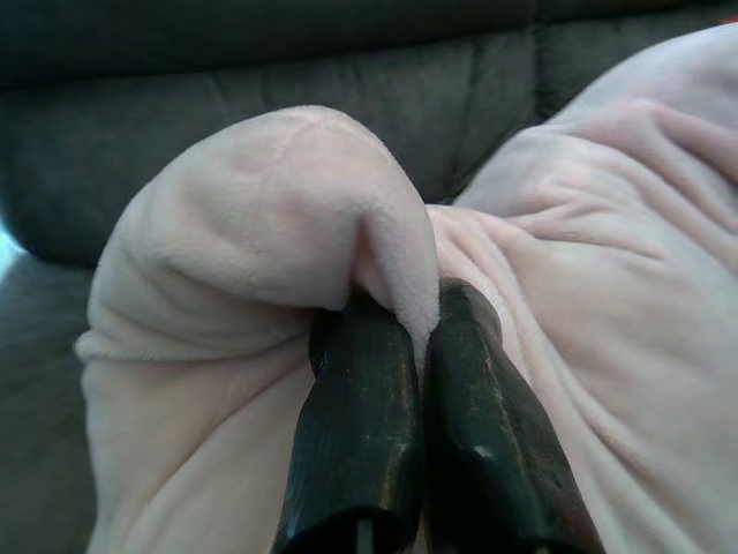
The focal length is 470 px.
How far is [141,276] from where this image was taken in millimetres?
87

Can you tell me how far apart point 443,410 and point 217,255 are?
0.043 meters

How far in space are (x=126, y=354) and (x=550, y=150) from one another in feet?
0.486

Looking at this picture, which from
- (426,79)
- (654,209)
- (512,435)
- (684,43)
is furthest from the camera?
(426,79)

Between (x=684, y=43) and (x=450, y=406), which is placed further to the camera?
(x=684, y=43)

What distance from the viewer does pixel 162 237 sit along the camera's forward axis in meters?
0.079

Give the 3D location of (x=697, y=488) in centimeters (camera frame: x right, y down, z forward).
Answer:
(6.7, 4.5, 9.6)

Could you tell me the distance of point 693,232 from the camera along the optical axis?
13.6 cm

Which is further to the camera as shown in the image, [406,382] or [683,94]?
[683,94]

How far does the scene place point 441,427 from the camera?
60 mm

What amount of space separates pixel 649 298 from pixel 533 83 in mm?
609

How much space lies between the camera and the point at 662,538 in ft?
0.306

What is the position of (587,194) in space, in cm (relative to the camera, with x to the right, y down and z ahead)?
(6.6, -2.4, 14.3)

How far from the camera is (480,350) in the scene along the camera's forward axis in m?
0.066

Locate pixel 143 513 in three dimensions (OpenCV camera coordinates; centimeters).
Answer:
(-5.1, 5.4, 10.4)

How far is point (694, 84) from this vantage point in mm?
157

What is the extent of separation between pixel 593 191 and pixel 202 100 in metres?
0.476

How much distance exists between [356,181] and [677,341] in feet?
0.290

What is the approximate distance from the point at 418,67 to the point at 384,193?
0.561 m

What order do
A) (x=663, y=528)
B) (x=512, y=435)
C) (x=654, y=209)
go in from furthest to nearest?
(x=654, y=209) > (x=663, y=528) > (x=512, y=435)

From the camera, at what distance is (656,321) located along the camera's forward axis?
0.365 feet

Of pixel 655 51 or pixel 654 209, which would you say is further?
pixel 655 51

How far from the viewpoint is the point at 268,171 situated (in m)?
0.075
